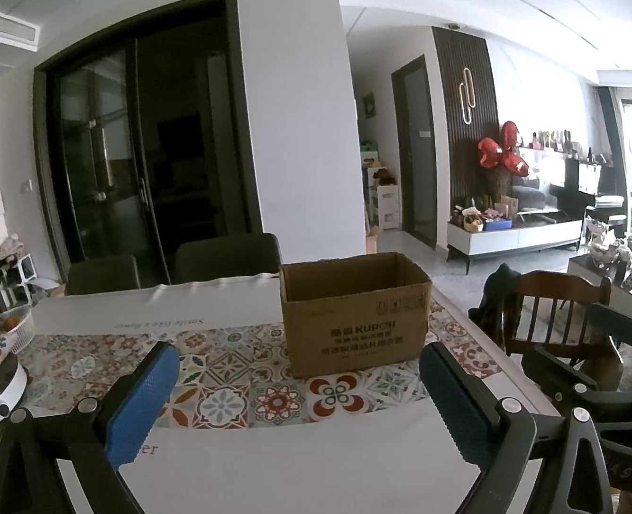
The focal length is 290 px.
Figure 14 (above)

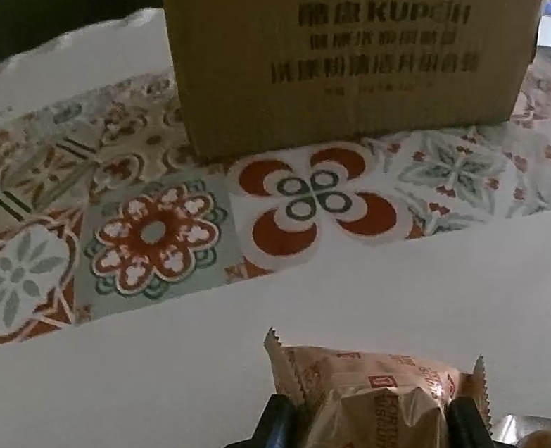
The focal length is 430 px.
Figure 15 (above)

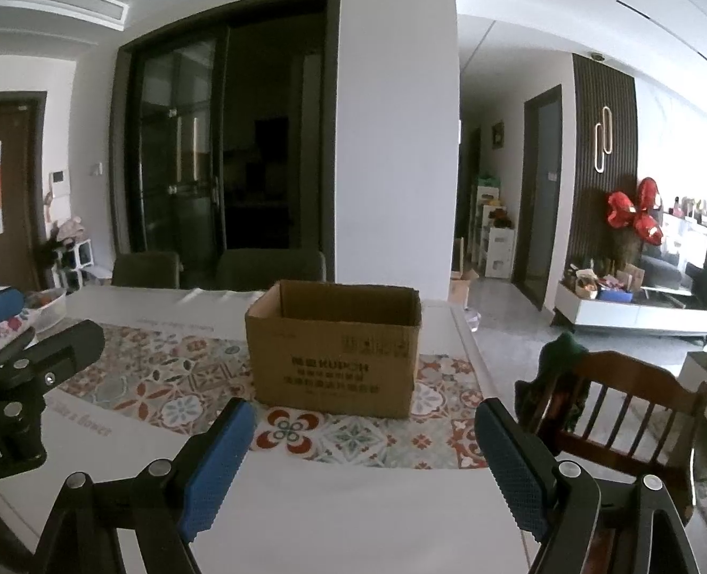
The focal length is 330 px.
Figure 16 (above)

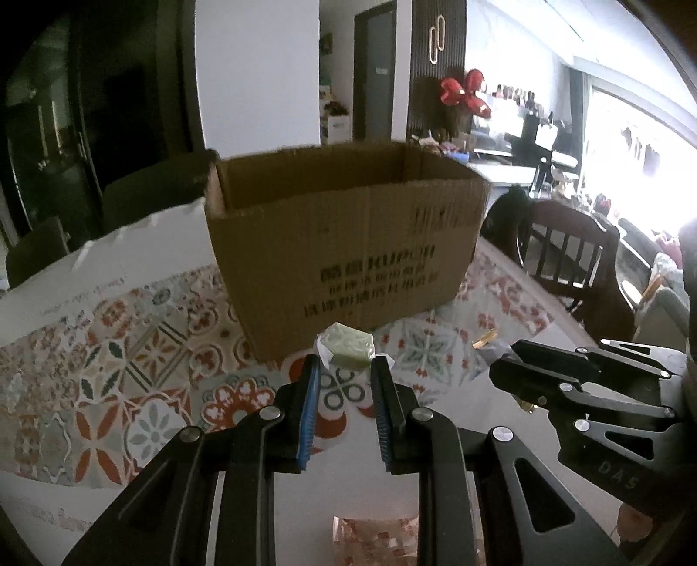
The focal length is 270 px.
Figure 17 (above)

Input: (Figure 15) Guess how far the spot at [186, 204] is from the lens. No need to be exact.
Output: 25 centimeters.
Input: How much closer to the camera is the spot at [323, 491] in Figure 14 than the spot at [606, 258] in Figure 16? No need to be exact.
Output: 184 centimeters.
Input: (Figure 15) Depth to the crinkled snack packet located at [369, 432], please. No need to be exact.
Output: 10 centimeters.
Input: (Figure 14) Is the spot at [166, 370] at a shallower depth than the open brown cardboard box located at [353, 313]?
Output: Yep.
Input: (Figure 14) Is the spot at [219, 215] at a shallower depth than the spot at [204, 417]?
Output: Nope.
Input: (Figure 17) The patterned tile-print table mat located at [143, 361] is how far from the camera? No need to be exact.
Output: 23 centimeters.
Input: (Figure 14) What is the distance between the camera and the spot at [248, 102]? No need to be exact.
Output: 138 centimeters.
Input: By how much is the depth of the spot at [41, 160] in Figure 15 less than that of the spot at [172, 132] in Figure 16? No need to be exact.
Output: 135 centimeters.
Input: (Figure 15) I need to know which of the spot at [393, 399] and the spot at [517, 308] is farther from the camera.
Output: The spot at [517, 308].
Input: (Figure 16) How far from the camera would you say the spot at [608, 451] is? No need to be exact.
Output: 42 centimeters.
